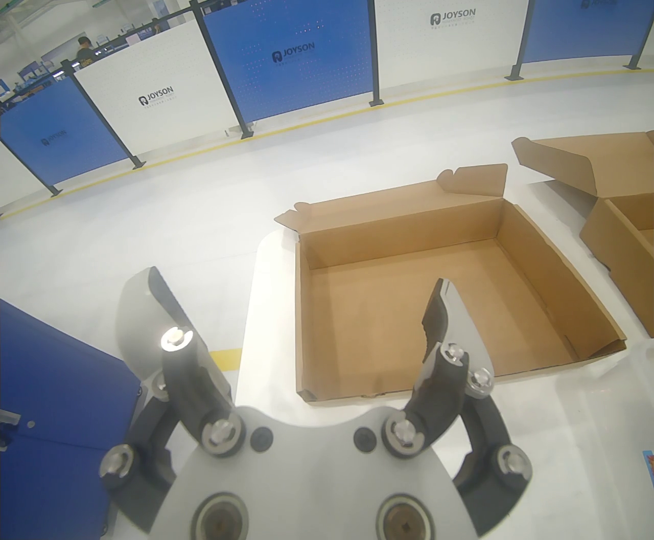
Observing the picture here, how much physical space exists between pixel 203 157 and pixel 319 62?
5.272 ft

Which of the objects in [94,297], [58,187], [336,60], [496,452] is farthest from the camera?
[58,187]

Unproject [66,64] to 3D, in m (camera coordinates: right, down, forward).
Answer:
(-2.605, -2.134, 2.200)

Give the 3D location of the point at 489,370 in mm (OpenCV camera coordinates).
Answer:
(58, 34, 79)

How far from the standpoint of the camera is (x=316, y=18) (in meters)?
2.100

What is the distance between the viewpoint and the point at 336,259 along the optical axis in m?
0.405

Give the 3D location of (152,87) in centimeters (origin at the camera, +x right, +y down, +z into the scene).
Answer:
(-178.0, -196.9, 248.7)

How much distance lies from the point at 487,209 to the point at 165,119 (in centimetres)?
358.4

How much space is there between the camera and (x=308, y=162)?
216.5cm

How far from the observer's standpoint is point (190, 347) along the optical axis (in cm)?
7.2

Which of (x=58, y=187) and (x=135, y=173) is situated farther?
(x=58, y=187)

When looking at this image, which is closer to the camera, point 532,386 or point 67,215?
point 532,386

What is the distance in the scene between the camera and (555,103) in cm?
202.4

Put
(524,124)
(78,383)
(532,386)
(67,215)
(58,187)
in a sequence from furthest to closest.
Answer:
(58,187), (67,215), (524,124), (78,383), (532,386)

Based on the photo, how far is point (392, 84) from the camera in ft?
8.539

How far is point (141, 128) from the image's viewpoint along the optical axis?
282.9cm

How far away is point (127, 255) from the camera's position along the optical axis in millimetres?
1835

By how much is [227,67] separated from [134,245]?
2.013 m

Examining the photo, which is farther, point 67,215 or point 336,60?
point 67,215

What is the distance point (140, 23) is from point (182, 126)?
1.005m

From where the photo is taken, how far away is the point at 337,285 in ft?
1.267

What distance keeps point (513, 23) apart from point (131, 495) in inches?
147.57

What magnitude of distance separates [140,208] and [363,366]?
274.6 centimetres
